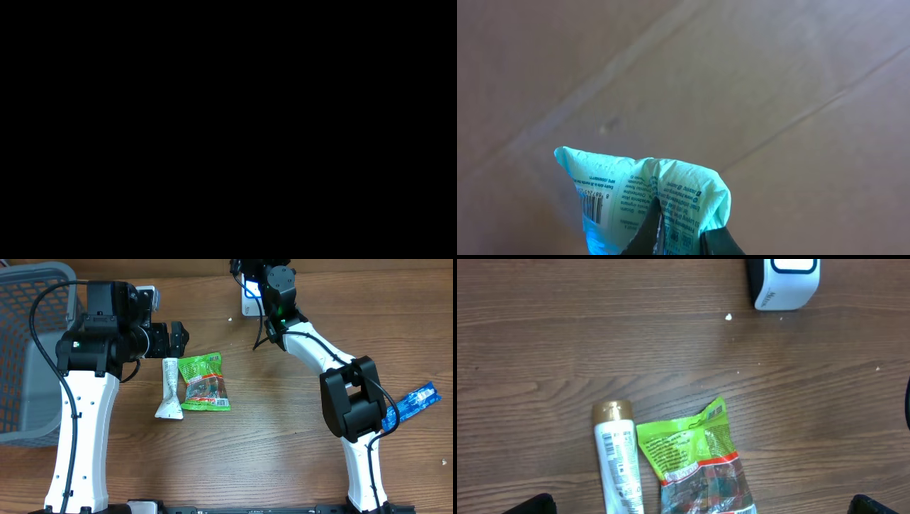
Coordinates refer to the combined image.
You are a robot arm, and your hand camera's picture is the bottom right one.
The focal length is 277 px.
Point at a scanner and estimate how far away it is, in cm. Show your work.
Position in the image: (786, 279)
Endpoints: (748, 285), (818, 285)
Size in the image = 818 - 748 = 70 px
Physical size ≈ 10.4 cm
Distance = focal length * physical size / size in the image = 277 * 10.4 / 70 = 41.2 cm
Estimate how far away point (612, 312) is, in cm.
39.3
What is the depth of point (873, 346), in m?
0.474
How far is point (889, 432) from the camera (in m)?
0.449
